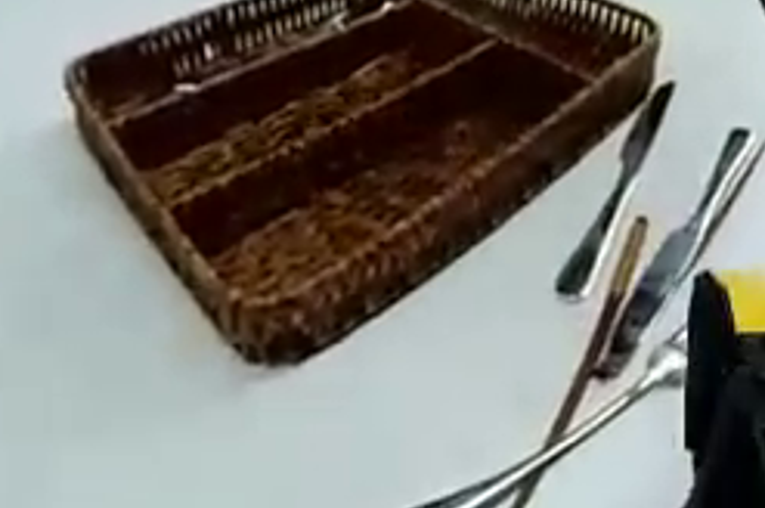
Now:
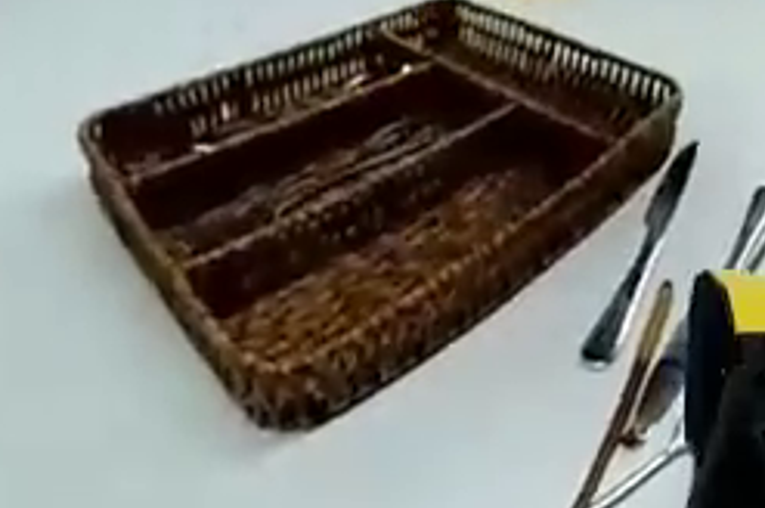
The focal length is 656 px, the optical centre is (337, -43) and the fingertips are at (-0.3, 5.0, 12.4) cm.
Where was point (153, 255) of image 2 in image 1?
[140, 195]
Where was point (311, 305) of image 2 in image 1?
[296, 239]
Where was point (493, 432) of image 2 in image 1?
[473, 363]
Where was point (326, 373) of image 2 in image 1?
[312, 306]
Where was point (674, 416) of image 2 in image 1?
[647, 350]
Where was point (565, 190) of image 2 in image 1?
[544, 126]
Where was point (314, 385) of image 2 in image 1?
[300, 319]
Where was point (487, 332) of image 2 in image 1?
[468, 265]
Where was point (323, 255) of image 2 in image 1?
[307, 190]
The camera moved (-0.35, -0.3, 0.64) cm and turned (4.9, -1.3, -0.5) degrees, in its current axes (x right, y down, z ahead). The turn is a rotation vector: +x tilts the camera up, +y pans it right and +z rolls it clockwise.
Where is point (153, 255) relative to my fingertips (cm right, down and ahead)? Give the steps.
Same point in image 1: (140, 195)
Lens distortion: too large to triangulate
Depth ≈ 29.8 cm
Right of the camera ≈ -9.3 cm
Down from the camera ≈ 15.0 cm
From the fingertips = (right, down, depth) - fingertips = (-9.3, 15.0, 29.8) - (-0.3, 5.0, 12.4) = (-9.0, 10.0, 17.4) cm
Is that point where the fingertips would close? no
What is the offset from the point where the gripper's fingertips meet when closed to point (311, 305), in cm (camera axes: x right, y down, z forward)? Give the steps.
Same point in image 1: (296, 239)
Lens distortion: too large to triangulate
Depth ≈ 31.4 cm
Right of the camera ≈ -1.4 cm
Down from the camera ≈ 18.5 cm
From the fingertips = (right, down, depth) - fingertips = (-1.4, 18.5, 31.4) - (-0.3, 5.0, 12.4) = (-1.1, 13.5, 19.0) cm
Is that point where the fingertips would close? no
